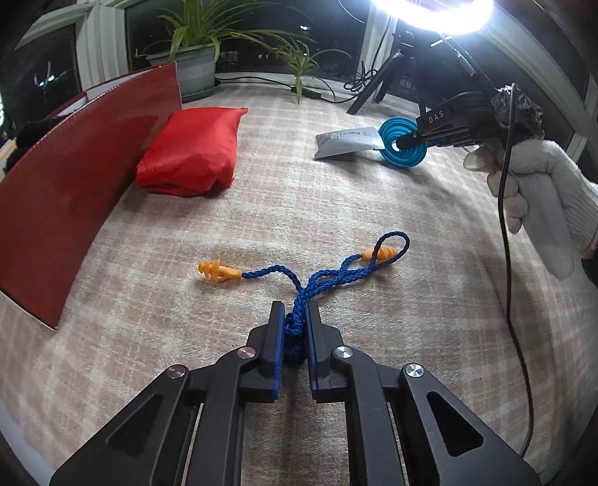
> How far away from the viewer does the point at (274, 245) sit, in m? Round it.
approximately 0.16 m
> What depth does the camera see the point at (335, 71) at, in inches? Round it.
approximately 16 in
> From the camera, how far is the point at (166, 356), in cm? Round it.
approximately 11 cm
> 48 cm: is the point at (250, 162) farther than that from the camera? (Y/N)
N
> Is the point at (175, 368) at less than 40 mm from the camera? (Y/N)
N
